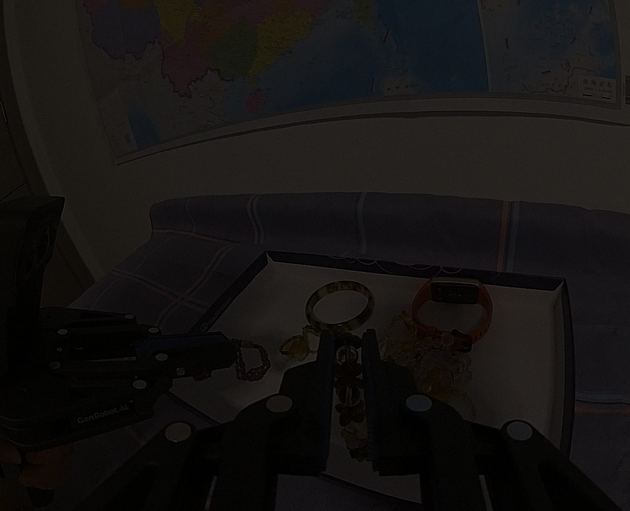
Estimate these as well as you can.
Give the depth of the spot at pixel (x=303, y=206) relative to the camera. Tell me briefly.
The spot at pixel (x=303, y=206) sits about 42.3 centimetres away.
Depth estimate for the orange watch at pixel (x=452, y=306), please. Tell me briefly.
That's 25.9 centimetres.
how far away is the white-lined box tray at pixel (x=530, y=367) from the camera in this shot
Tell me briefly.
About 18.8 centimetres from the camera.
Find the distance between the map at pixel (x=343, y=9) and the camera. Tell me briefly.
It's roughly 26.3 centimetres from the lens.
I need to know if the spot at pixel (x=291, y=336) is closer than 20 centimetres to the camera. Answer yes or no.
no
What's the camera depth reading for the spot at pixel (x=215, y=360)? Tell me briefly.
Estimated at 18.6 centimetres.
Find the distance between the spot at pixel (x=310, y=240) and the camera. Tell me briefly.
Roughly 43.4 centimetres from the viewpoint.
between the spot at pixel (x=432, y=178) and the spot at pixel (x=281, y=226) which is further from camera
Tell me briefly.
the spot at pixel (x=281, y=226)
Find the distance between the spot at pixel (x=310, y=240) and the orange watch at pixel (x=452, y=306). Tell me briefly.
Straight line: 22.2 centimetres.
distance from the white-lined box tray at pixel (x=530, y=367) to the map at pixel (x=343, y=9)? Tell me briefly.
36.2 centimetres
